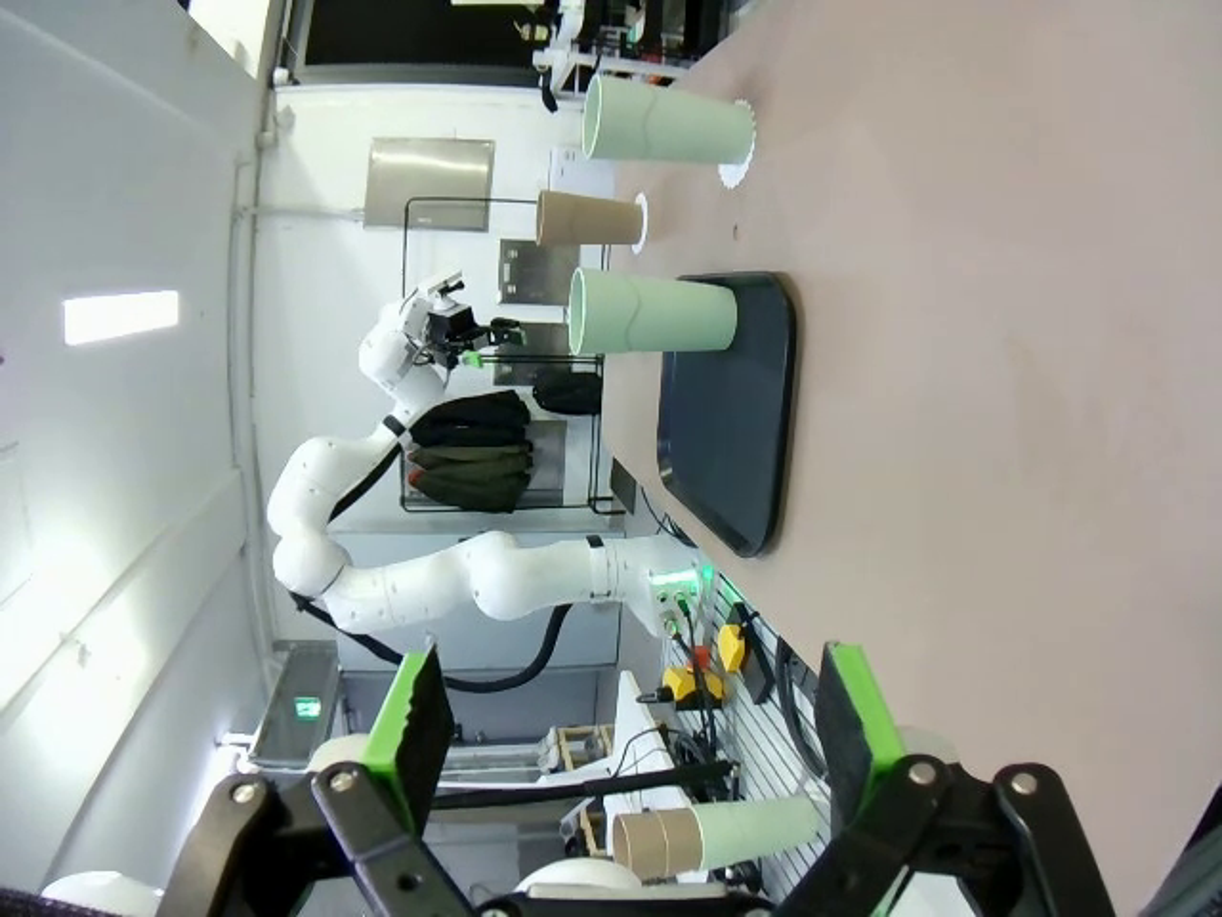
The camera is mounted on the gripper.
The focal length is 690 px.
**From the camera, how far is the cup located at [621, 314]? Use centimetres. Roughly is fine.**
It's about 63 cm away.

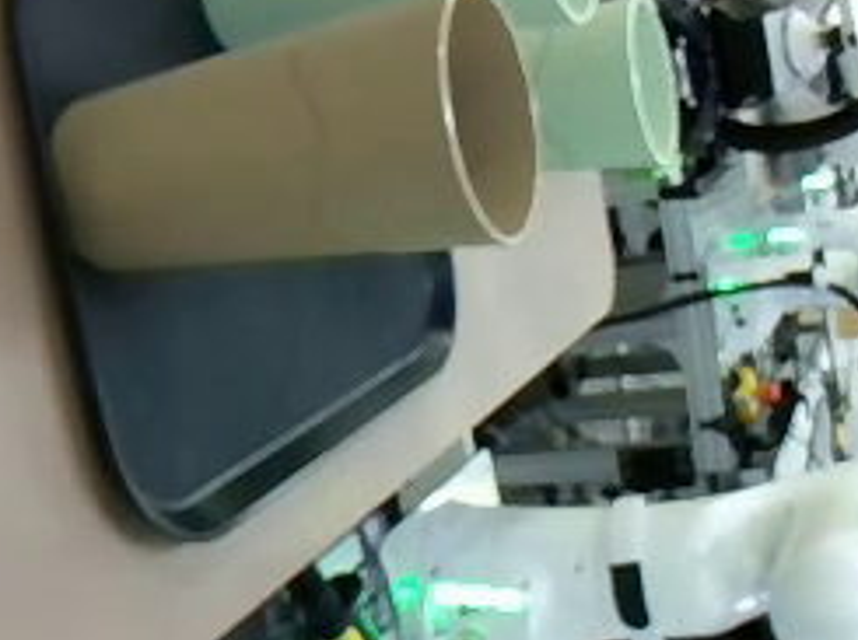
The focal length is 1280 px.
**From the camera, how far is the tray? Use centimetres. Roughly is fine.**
It's about 53 cm away.

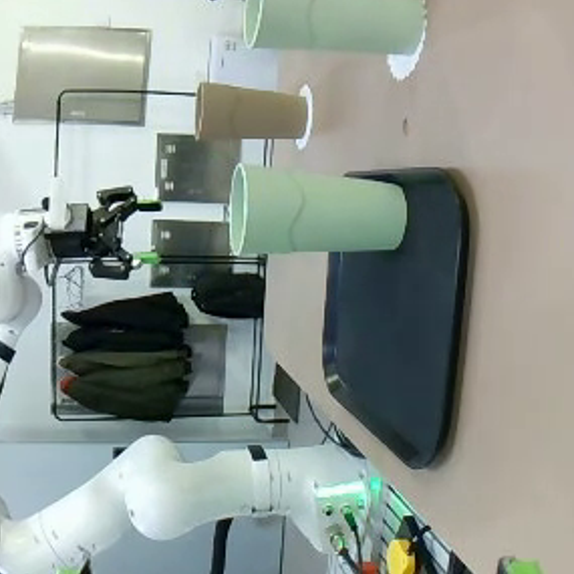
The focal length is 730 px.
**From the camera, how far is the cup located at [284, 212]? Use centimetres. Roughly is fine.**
It's about 63 cm away.

